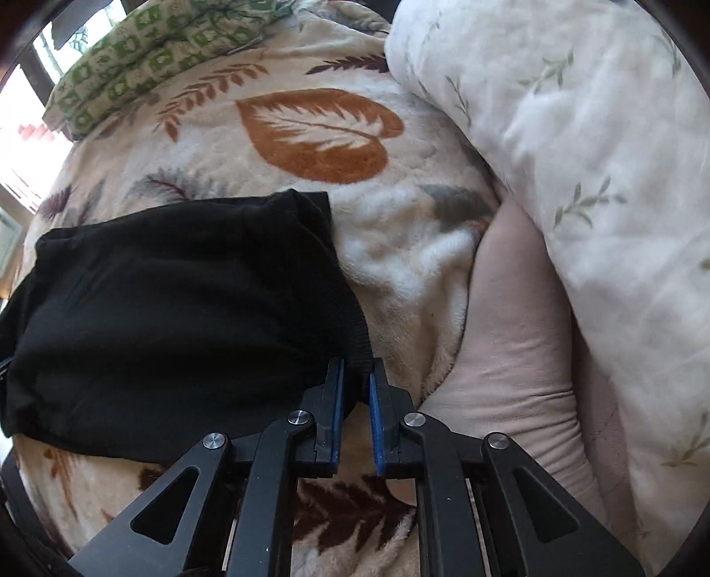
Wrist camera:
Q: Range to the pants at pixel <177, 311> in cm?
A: 12 cm
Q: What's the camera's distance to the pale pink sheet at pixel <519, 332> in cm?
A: 10 cm
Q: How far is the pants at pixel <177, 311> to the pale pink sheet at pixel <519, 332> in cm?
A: 17 cm
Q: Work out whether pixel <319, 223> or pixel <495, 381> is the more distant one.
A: Pixel <319, 223>
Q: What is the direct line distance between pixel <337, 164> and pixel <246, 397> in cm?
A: 15 cm
